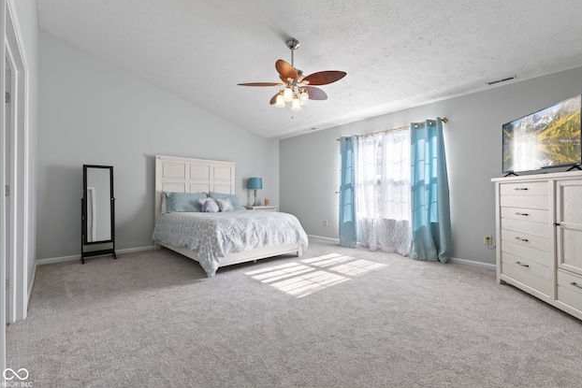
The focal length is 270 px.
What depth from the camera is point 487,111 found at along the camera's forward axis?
3546 millimetres

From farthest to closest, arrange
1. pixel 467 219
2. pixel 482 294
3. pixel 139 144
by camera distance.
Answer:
1. pixel 139 144
2. pixel 467 219
3. pixel 482 294

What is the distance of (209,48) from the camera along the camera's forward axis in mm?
3527

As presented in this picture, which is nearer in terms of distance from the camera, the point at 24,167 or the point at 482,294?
the point at 24,167

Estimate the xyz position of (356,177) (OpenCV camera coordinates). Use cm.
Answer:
(119, -31, 498)

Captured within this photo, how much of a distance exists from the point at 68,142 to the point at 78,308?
9.41 feet

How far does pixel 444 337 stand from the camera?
1840mm

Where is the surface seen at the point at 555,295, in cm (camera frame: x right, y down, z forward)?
(213, 82, 221)

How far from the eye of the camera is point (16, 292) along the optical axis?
200 centimetres

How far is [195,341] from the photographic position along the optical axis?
1.78 meters

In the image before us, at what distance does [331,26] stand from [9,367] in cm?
356

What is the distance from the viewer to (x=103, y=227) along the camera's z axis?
4116 mm

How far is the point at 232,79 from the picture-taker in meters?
4.14

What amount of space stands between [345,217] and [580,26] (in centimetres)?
356

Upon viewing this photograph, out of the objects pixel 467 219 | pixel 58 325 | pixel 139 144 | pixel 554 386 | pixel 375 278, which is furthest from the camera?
pixel 139 144

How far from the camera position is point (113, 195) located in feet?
14.3

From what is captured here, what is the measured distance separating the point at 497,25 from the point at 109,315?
4.18 meters

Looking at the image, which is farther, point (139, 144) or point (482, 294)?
point (139, 144)

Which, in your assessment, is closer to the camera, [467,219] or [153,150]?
[467,219]

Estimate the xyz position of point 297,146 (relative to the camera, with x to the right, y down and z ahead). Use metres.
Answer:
(0.14, -1.08, 6.20)

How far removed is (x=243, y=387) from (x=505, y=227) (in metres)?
2.93

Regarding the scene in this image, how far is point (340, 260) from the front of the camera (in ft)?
13.0

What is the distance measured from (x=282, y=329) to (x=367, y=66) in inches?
121
